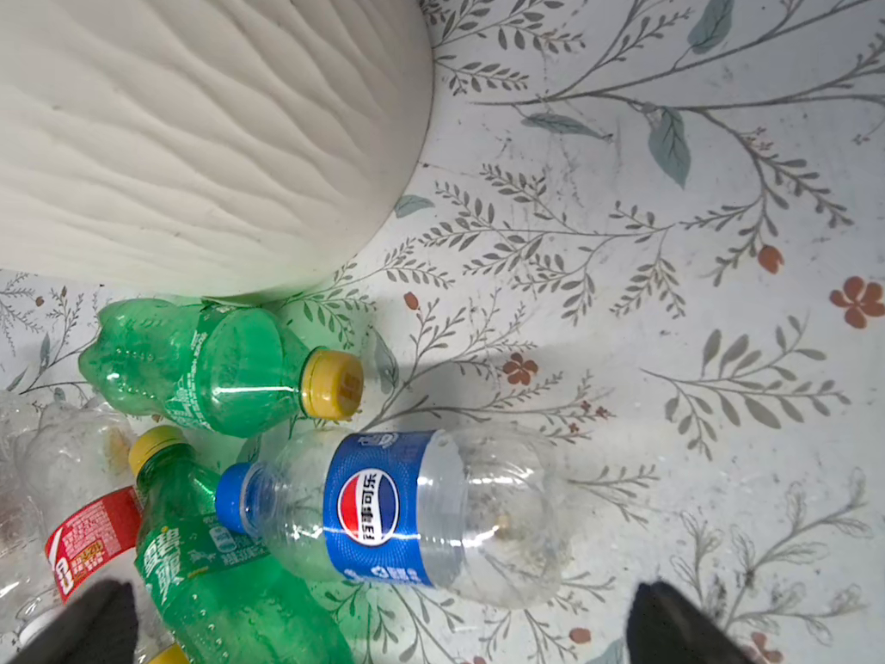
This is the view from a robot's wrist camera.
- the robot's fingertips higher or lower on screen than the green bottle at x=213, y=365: Lower.
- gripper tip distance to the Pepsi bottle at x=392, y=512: 5.0 in.
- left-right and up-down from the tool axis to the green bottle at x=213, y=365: Left 3.0 in / down 2.7 in.
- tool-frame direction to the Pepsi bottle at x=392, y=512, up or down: Down.
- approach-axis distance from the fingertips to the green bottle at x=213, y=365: 6.5 in.
